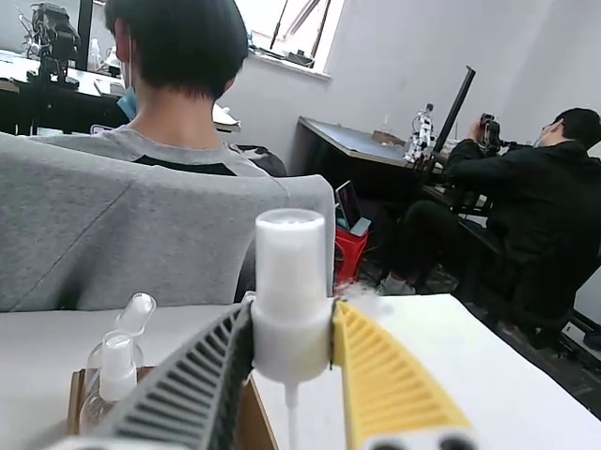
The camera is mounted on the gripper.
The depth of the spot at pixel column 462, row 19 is 2841 mm.
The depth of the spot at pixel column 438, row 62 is 2910 mm.
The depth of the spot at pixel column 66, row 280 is 490 mm.
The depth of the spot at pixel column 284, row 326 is 111 mm.
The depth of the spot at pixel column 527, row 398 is 575 mm.
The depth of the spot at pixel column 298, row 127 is 2797 mm.
